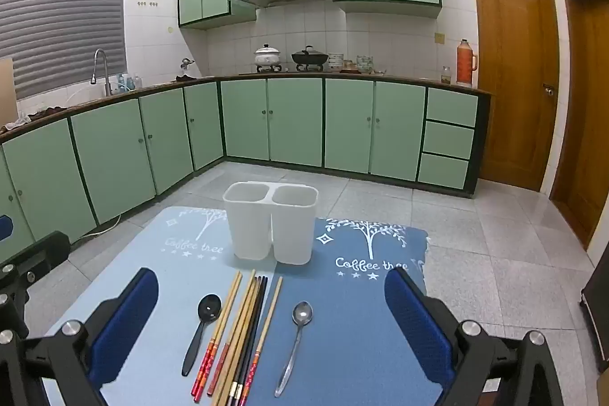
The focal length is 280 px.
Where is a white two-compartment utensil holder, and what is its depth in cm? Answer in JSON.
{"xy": [264, 213], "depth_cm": 44.2}
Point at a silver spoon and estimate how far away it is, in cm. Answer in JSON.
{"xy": [302, 317], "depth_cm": 36.2}
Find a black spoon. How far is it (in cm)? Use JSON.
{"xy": [209, 307], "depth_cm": 37.4}
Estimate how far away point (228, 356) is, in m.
0.31
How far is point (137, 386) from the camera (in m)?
0.25
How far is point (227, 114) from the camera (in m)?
2.35
